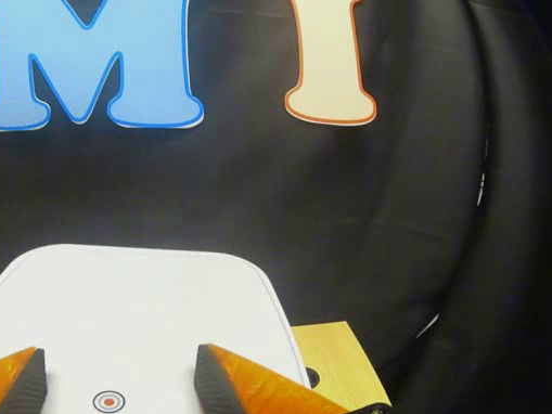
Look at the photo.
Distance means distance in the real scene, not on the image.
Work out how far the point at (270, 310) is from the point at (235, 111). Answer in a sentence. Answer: The vector from the point at (270, 310) to the point at (235, 111) has a length of 350 mm.
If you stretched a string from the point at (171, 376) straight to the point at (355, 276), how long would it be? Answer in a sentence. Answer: The point at (171, 376) and the point at (355, 276) are 560 mm apart.
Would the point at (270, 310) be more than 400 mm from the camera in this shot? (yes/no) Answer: No.
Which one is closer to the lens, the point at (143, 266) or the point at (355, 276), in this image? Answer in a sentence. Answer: Comparing how far the point at (143, 266) and the point at (355, 276) are from the camera, the nearer is the point at (143, 266).
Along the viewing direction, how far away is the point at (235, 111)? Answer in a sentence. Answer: The point at (235, 111) lies at roughly 482 mm from the camera.
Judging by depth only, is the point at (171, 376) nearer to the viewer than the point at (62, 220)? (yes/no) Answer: Yes.
